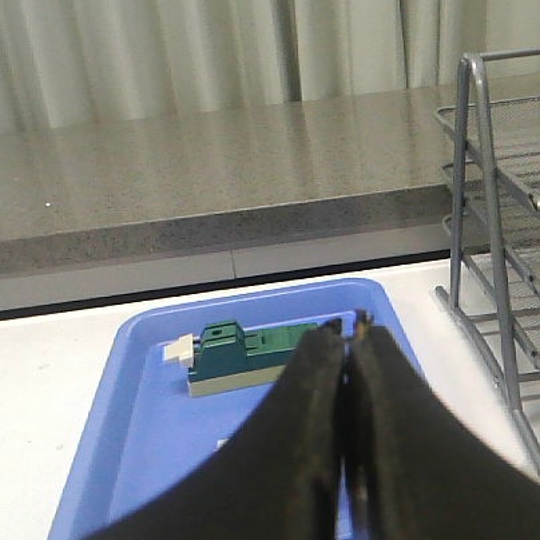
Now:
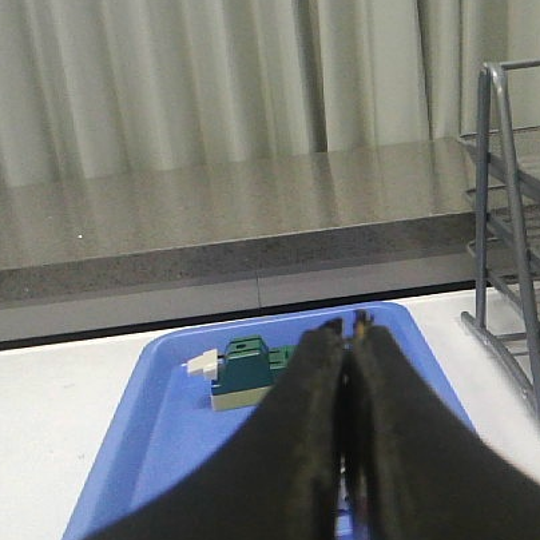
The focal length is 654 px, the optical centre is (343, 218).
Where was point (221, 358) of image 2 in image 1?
[197, 344]
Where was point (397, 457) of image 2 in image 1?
on the gripper
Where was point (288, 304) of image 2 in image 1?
[263, 274]
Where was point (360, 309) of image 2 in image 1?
[335, 285]
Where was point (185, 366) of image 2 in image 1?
[160, 351]
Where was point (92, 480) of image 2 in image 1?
[72, 481]
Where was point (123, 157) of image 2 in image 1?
[89, 106]
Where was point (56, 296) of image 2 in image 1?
[26, 270]
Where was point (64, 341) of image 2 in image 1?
[37, 314]
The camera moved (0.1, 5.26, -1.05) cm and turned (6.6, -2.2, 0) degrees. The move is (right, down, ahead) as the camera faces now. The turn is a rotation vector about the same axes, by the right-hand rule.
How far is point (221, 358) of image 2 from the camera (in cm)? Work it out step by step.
Match in image 1: (197, 344)
Lens distortion: small
With the camera's turn undone = (197, 344) rotated by (-6.6, 2.2, 0) degrees = (219, 423)
Disparity in y = 423 - 358 = 65 px
Pixels from centre = 423 - 218 = 205 px
Depth = (focal length * move down - pixels from centre * move ahead) / disparity = (654 * 5.26 - 205 * (-1.05)) / 65 = (3440.04 - (-215.25)) / 65 = 3655.29 / 65 = 56.2 cm
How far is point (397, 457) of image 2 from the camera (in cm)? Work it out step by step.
Match in image 1: it moves with the camera, so can't triangulate
Depth: about 7.5 cm
